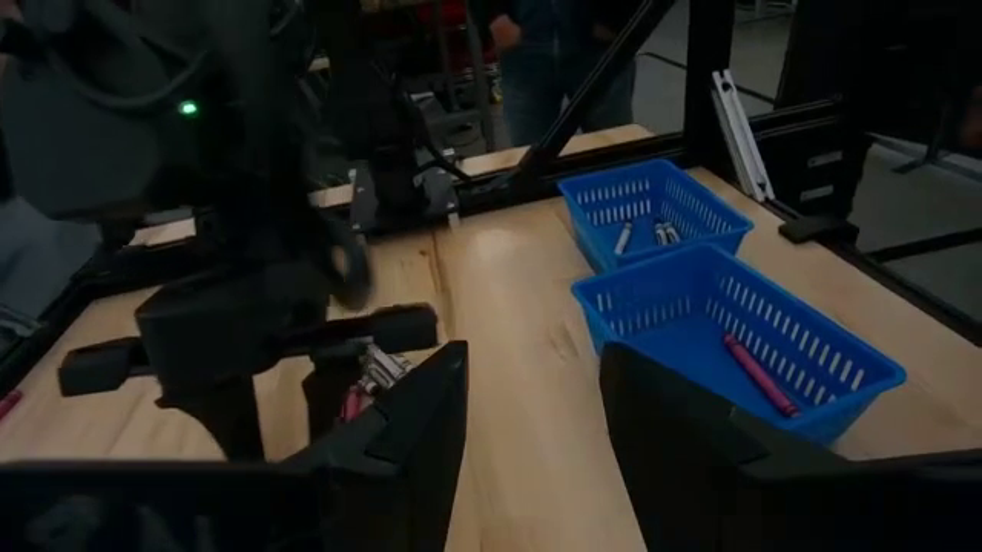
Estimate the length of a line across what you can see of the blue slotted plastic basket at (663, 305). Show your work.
Real span ≈ 16.5 cm
Opposite edges: (601, 276), (879, 392)
Apparent span = sqrt((879 - 601)^2 + (392 - 276)^2) = 301 px
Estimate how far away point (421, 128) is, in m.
0.53
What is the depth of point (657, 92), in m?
3.45
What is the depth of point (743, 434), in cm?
6.5
